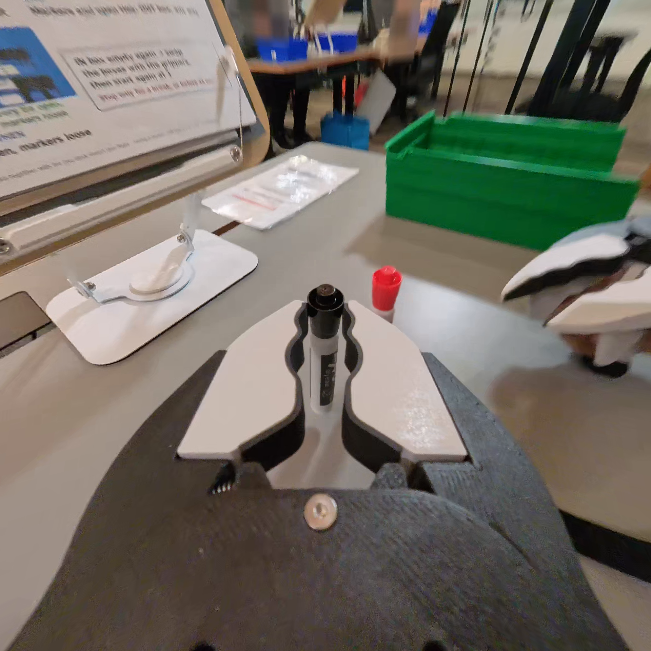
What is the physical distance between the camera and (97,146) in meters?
0.20

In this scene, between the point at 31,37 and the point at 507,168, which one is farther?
the point at 507,168

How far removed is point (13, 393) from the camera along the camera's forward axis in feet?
0.85

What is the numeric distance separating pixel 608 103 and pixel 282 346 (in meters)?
2.28

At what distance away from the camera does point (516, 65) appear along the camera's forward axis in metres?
4.87

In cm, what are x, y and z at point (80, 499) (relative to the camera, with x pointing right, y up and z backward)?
(-17.8, -12.6, -19.8)

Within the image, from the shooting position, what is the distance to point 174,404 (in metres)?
0.08

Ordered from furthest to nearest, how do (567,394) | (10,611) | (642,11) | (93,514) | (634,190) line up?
1. (642,11)
2. (634,190)
3. (567,394)
4. (10,611)
5. (93,514)

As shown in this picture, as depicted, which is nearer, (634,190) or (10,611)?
(10,611)

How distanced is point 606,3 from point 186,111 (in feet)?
8.86

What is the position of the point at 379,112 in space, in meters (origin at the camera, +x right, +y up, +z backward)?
(0.529, 2.085, -2.672)

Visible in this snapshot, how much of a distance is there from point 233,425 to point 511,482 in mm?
65

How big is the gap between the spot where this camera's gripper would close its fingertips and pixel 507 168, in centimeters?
33.0

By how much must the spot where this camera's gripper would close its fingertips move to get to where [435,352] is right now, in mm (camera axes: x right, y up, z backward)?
(111, -36, -125)

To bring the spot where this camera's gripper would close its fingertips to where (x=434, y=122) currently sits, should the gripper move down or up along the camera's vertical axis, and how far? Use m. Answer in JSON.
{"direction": "up", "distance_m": 0.357}

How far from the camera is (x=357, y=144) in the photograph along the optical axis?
2581mm

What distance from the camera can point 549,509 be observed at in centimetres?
5.4

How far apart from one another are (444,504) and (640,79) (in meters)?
2.32

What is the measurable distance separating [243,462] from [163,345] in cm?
27.4

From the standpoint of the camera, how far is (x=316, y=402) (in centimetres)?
20.1

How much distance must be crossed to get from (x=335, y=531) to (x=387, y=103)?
133.46 inches

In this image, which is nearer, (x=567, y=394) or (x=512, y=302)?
(x=567, y=394)

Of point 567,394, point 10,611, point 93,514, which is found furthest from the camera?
point 567,394

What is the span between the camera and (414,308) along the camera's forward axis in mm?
312

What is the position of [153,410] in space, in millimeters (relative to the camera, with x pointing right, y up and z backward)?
(-153, -75, -243)

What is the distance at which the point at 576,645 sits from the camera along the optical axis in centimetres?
3.7

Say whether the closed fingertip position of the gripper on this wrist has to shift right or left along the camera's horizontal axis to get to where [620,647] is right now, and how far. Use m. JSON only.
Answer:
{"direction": "right", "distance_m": 0.044}
